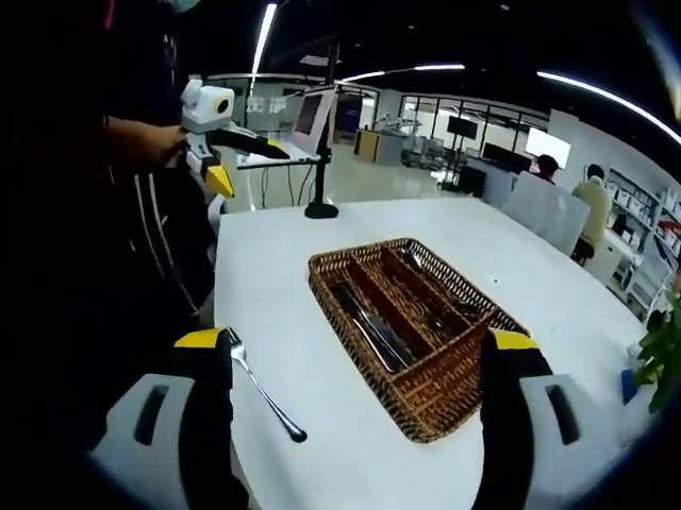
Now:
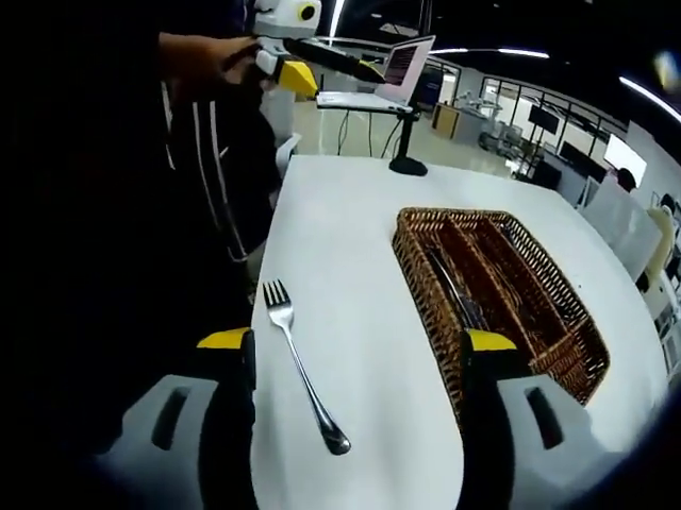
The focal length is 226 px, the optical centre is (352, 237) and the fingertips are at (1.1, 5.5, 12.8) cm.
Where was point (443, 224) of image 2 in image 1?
[349, 261]
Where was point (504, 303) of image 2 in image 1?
[402, 315]
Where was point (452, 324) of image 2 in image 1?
[355, 338]
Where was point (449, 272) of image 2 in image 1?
[357, 298]
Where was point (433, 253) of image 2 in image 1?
[343, 285]
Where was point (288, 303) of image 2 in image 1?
[240, 343]
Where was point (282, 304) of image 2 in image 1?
[235, 344]
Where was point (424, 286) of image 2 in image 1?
[333, 313]
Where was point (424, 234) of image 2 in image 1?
[334, 271]
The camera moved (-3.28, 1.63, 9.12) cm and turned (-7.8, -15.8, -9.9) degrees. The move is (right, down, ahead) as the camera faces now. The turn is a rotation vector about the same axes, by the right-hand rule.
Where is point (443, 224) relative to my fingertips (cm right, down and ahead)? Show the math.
Match in image 1: (349, 261)
Lens distortion: too large to triangulate
Depth ≈ 33.7 cm
Right of the camera ≈ 14.4 cm
Down from the camera ≈ -2.0 cm
From the fingertips = (right, down, depth) - fingertips = (14.4, -2.0, 33.7) - (1.1, 5.5, 12.8) = (13.3, -7.5, 20.9) cm
Would closing now pinch that exact spot? no
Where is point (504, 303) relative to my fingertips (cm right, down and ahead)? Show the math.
Match in image 1: (402, 315)
Lens distortion: too large to triangulate
Depth ≈ 20.3 cm
Right of the camera ≈ 17.1 cm
Down from the camera ≈ 7.5 cm
From the fingertips = (right, down, depth) - fingertips = (17.1, 7.5, 20.3) - (1.1, 5.5, 12.8) = (16.0, 2.0, 7.5) cm
Would closing now pinch that exact spot? no
